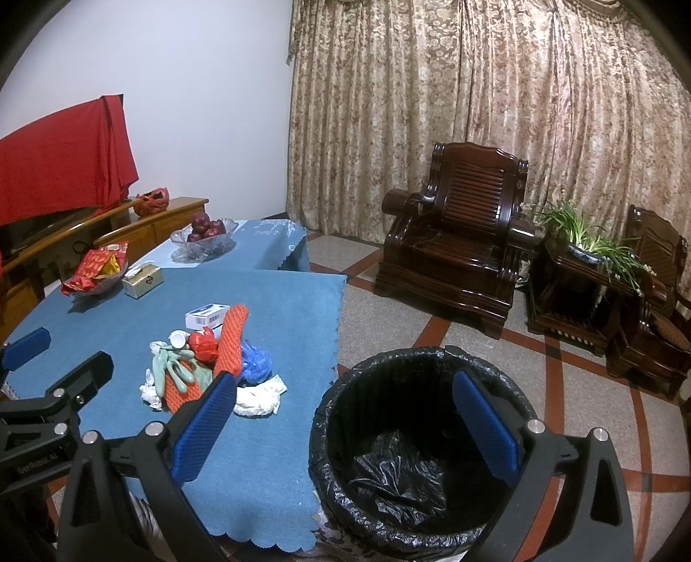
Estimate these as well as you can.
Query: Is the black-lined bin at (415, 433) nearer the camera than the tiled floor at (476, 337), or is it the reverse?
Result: black-lined bin
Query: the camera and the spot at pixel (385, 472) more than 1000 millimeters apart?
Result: no
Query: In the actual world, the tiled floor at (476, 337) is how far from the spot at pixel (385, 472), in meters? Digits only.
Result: 1.043
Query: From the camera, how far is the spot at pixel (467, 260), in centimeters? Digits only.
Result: 128.8
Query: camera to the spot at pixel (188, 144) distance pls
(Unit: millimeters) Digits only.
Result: 1634
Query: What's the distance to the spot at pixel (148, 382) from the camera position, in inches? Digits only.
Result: 13.6
